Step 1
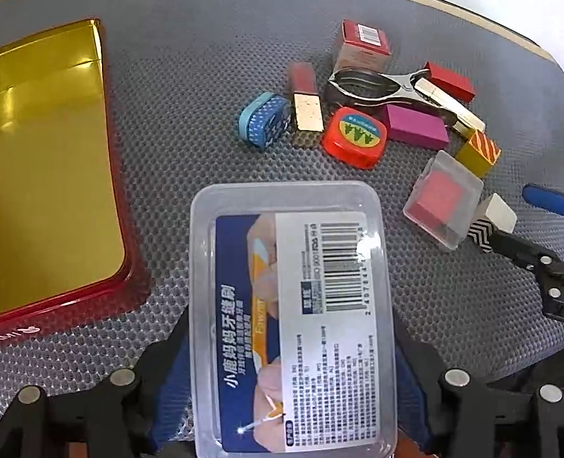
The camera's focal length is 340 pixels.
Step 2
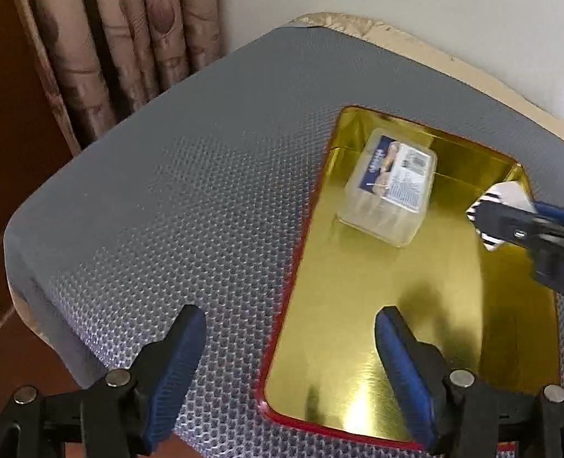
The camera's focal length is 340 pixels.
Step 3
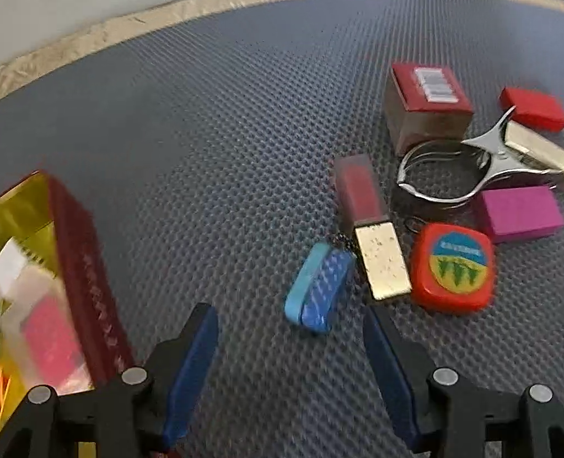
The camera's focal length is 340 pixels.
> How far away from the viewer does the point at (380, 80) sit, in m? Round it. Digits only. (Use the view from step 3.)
0.25
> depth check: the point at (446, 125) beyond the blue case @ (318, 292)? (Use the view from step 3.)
Yep
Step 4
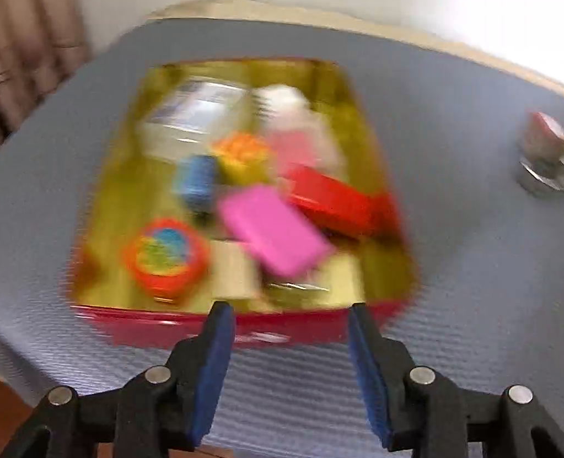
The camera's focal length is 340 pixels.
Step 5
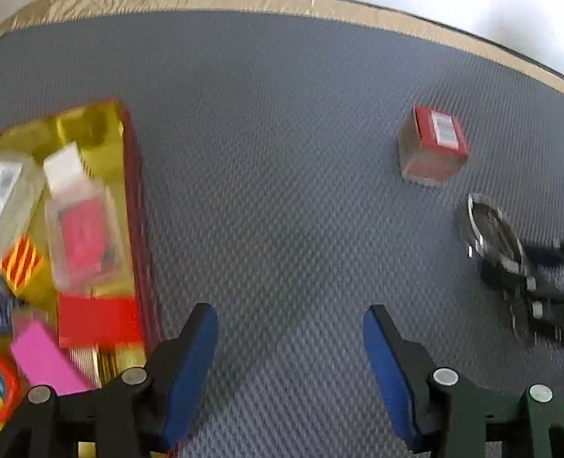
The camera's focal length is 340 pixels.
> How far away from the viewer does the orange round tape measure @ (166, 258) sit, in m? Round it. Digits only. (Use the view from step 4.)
0.19
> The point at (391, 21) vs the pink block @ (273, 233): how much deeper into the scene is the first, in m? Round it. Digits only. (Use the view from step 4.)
0.33
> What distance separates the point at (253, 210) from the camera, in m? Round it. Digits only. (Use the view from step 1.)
0.11
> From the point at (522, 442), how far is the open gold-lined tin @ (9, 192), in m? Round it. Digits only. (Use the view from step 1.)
0.32
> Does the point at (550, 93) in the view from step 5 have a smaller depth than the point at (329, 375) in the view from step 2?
Nope
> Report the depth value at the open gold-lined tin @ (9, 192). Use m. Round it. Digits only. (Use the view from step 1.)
0.20
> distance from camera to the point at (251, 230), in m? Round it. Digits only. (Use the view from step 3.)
0.19
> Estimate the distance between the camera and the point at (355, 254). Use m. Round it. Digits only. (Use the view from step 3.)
0.18
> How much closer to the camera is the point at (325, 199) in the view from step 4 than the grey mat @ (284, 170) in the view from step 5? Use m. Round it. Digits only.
0.04
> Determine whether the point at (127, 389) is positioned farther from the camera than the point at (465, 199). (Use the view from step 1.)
Nope
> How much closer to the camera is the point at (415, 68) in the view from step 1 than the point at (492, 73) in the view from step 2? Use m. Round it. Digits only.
0.11
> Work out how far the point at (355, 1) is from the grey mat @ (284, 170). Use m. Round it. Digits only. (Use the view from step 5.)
0.34
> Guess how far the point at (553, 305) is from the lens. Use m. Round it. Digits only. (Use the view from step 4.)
0.19
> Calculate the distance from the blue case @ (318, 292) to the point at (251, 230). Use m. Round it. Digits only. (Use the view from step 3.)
0.06
